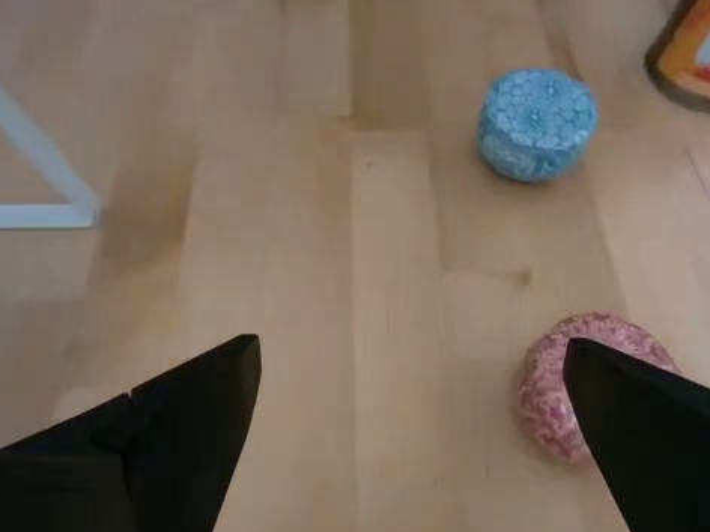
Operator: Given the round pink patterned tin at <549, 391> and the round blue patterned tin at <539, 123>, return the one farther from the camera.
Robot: The round blue patterned tin
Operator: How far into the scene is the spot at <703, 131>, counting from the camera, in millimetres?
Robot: About 307 millimetres
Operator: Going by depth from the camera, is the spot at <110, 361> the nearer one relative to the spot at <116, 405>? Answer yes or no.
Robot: No
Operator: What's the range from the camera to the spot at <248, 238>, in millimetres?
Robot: About 274 millimetres
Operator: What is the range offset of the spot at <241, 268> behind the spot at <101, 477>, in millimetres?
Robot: About 210 millimetres
